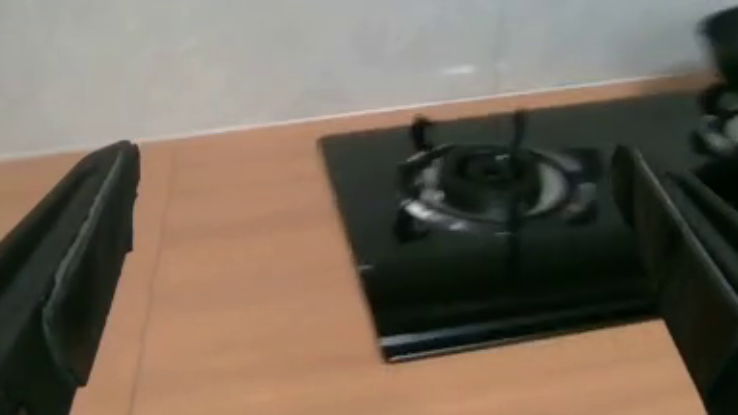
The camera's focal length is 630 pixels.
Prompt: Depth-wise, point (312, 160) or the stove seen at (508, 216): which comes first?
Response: The stove seen at (508, 216)

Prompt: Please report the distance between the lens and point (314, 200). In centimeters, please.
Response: 67.3 cm

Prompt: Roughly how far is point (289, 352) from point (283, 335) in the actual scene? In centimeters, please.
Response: 2.0 cm

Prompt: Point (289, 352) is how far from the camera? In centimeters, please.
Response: 48.9 cm

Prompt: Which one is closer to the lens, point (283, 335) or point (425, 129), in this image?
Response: Point (283, 335)

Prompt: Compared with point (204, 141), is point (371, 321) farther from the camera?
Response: No

